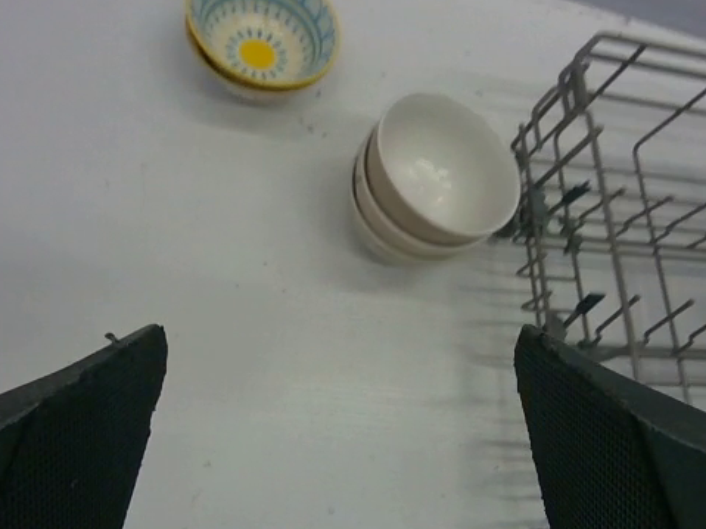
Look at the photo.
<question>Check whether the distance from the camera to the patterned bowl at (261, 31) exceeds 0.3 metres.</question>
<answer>yes</answer>
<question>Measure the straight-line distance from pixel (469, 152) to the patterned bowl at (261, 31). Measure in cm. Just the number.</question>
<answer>21.0</answer>
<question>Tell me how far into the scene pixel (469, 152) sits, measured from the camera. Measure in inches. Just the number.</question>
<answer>17.3</answer>
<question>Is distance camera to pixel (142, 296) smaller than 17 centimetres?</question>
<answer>no</answer>
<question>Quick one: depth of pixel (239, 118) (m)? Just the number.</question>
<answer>0.493</answer>
